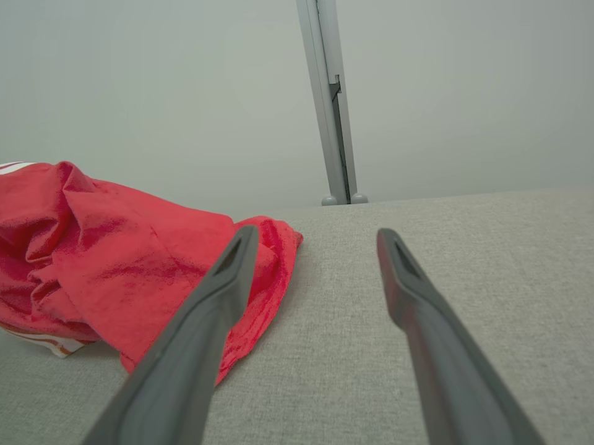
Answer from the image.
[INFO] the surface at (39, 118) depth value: 0.79m
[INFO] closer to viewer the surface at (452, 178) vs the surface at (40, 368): the surface at (40, 368)
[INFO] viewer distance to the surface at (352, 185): 0.68m
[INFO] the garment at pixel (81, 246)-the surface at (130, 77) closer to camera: the garment at pixel (81, 246)
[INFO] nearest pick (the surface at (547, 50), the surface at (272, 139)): the surface at (547, 50)
